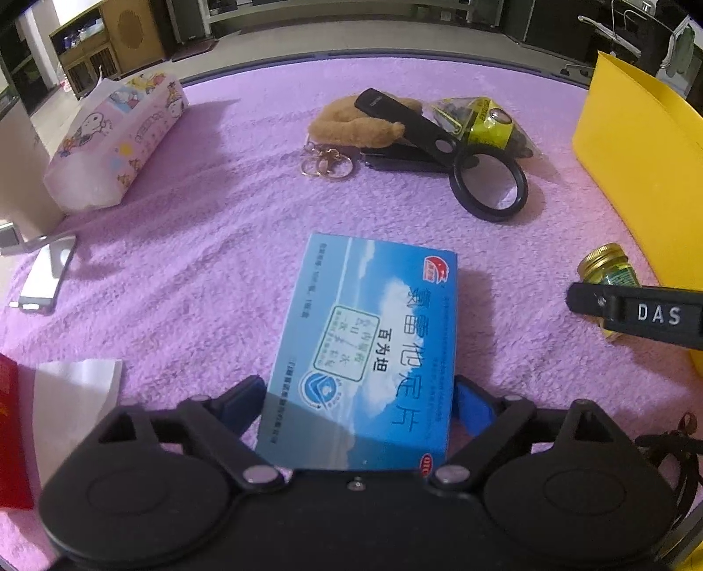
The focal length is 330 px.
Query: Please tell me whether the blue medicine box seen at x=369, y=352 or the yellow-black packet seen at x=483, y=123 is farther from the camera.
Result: The yellow-black packet.
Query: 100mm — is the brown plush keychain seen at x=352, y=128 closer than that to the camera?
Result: No.
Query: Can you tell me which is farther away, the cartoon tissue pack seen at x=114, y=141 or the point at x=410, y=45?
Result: The point at x=410, y=45 is further.
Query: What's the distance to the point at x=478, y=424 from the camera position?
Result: About 110mm from the camera.
